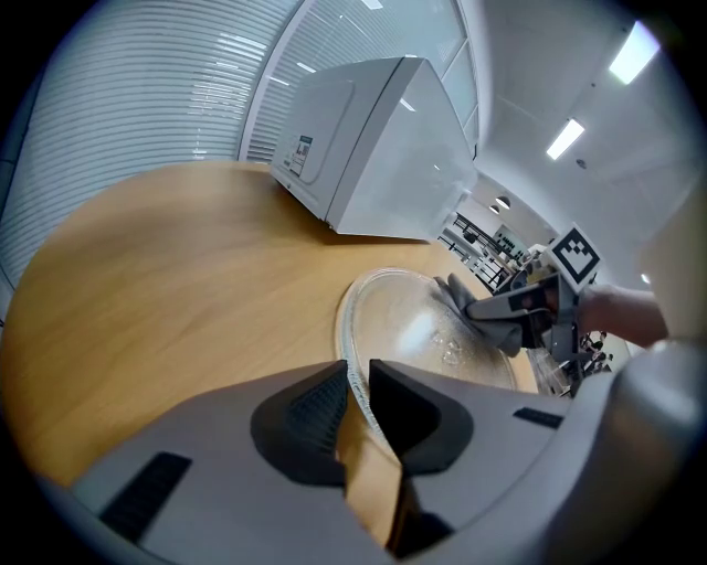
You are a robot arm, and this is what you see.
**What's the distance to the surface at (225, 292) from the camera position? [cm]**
approximately 11.6cm

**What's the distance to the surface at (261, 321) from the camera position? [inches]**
approximately 4.5in

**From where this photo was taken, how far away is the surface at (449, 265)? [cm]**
approximately 45.3cm

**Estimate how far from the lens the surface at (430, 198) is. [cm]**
approximately 30.6cm

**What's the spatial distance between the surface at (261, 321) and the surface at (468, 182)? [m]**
approximately 0.558m

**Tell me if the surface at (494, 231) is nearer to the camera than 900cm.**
yep

